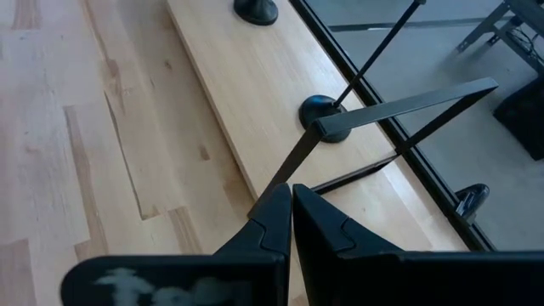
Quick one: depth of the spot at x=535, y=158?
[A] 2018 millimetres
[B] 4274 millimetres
[A]
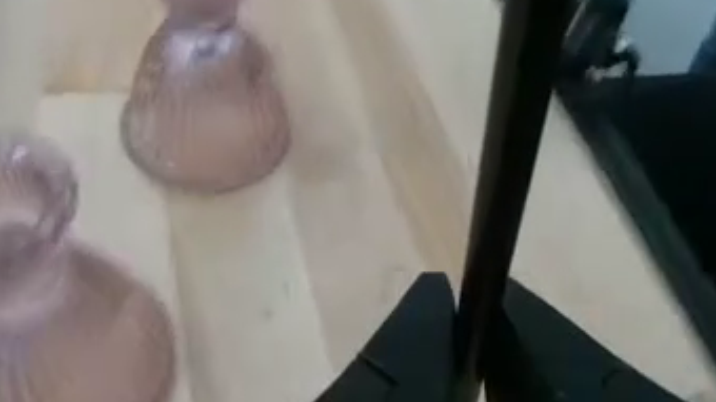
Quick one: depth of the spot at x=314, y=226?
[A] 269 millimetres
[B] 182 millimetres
[A]
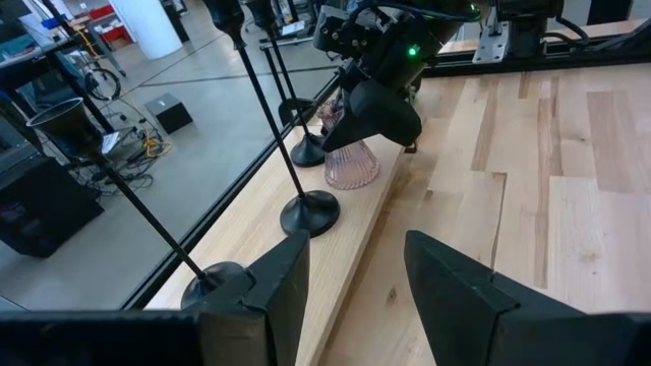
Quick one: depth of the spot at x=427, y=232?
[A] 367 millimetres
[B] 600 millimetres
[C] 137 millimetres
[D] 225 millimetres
[A]
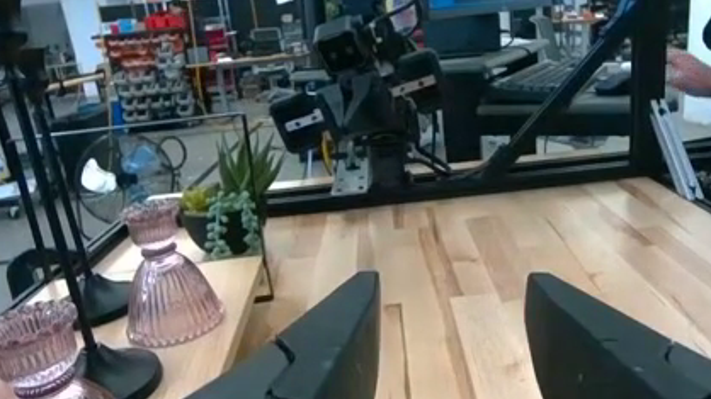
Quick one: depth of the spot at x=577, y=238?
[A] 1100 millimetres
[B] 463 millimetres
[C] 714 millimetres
[B]
